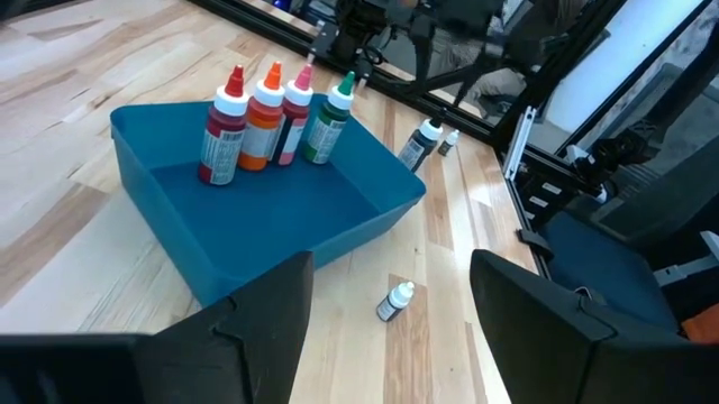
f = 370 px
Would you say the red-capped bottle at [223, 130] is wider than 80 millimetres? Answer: No
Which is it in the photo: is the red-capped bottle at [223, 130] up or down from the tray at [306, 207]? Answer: Up
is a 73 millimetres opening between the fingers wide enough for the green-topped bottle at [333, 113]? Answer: Yes
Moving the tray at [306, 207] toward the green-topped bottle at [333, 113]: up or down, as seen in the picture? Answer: Up
